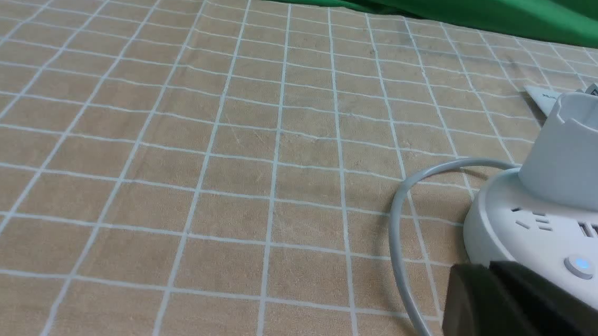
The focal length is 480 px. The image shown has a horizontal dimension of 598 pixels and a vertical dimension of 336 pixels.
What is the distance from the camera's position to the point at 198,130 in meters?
0.367

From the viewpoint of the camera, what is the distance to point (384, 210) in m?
0.323

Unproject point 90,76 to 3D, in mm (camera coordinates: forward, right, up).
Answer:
(408, -175, 77)

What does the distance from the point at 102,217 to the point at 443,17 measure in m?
0.499

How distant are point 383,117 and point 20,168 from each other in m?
0.279

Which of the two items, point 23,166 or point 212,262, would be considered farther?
point 23,166

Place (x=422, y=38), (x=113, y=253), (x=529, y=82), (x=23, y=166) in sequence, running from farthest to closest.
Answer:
(x=422, y=38) > (x=529, y=82) > (x=23, y=166) > (x=113, y=253)

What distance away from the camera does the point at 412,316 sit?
0.253 m

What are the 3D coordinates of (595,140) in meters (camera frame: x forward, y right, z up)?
(0.273, 0.170, 0.016)

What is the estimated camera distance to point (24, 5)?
499mm

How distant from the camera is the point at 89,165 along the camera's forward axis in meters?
0.320

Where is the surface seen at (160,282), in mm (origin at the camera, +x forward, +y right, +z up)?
(255, -74, -61)

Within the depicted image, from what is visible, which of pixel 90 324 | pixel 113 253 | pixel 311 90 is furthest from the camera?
pixel 311 90

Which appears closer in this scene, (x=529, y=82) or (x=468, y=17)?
(x=529, y=82)

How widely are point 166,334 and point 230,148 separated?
0.156 meters

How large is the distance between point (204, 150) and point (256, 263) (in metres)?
0.111

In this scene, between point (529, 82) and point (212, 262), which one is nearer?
point (212, 262)

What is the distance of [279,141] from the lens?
370 mm

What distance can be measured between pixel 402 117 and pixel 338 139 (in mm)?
75

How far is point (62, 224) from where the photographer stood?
0.278 meters

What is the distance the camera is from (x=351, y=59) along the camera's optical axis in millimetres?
502

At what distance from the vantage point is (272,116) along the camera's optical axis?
1.300 ft

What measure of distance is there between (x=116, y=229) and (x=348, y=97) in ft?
0.794
